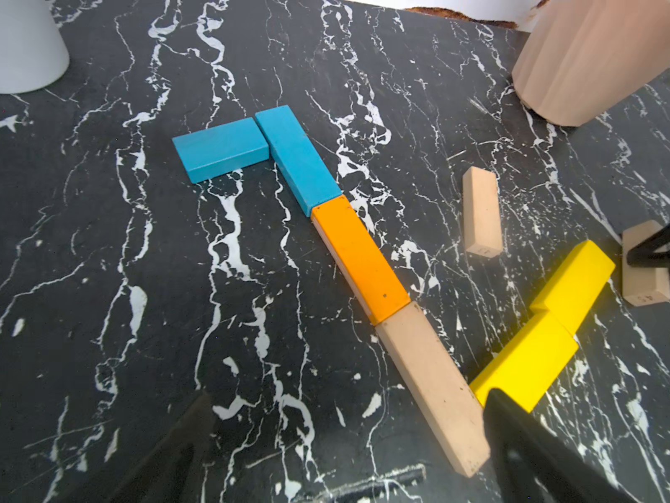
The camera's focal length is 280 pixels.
- I want to know how far the spot at pixel (570, 76) is from the camera.
- The spot at pixel (570, 76) sits about 27 centimetres away.
- Looking at this photo, what's the depth of the spot at pixel (358, 203)?
- The depth is 23 centimetres.
- does the spot at pixel (312, 279) exceed 40 centimetres in distance from the camera
(Y/N)
- N
